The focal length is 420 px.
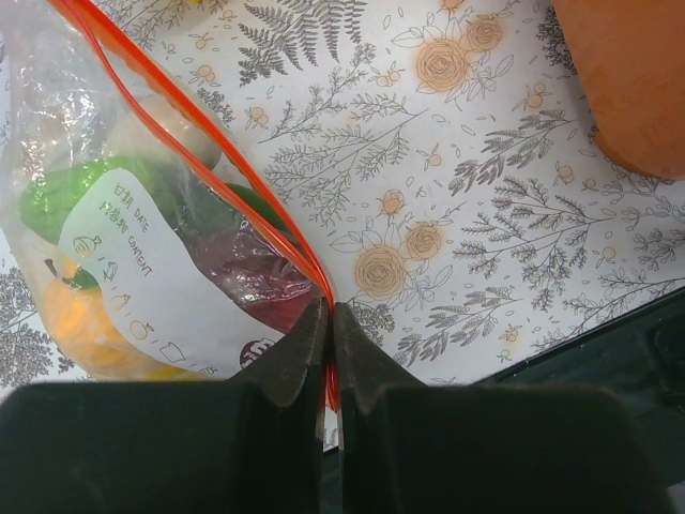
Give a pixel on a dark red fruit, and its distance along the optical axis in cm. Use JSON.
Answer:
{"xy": [269, 287], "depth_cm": 17.4}

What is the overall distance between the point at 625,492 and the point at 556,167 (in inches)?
13.39

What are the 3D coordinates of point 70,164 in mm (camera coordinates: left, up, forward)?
(132, 48, 208)

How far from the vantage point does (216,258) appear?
0.18 meters

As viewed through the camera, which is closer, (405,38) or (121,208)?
(121,208)

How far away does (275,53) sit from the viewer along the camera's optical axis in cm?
34.6

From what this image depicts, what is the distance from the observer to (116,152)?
0.666ft

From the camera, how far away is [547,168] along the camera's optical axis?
0.32 metres

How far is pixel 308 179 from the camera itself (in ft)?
1.11

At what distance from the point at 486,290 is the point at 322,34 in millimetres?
245

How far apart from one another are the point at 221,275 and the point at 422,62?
0.26m

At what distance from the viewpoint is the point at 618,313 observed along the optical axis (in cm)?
31.2

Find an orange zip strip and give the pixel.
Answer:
(204, 172)

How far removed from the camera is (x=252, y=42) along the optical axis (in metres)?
0.35

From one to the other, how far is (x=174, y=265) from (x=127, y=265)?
2.4cm

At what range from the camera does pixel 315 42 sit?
343 mm

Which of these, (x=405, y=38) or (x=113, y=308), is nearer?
(x=113, y=308)

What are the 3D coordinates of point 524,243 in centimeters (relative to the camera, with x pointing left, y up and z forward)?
(-14.6, 1.3, 32.1)

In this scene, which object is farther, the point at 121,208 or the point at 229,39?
the point at 229,39
